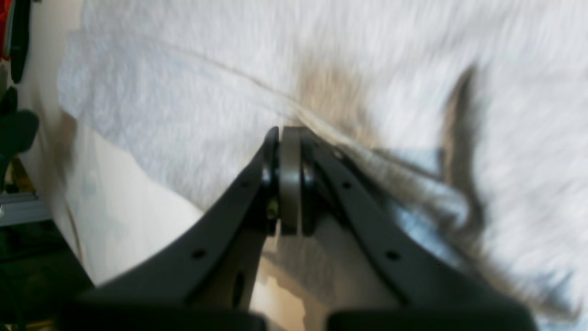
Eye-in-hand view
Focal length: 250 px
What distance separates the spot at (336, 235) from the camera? The spot at (336, 235) is at a depth of 0.079m.
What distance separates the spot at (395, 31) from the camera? The spot at (395, 31) is at a depth of 0.107m.
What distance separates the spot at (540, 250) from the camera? The spot at (540, 250) is at a depth of 0.085m.
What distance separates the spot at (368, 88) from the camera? The spot at (368, 88) is at a depth of 0.115m.
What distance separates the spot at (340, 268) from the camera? The spot at (340, 268) is at a depth of 0.079m.
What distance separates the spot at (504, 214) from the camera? The spot at (504, 214) is at a depth of 0.090m.
